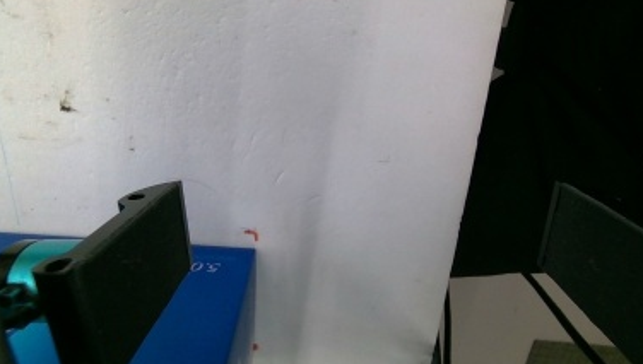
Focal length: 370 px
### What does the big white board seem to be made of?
White foam, like polystyrene

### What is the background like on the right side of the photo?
It is very dark, like a black cloth or curtain, with a pale surface below it.

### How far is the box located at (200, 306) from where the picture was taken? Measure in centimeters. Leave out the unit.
19.2

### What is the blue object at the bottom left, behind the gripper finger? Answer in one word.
Box

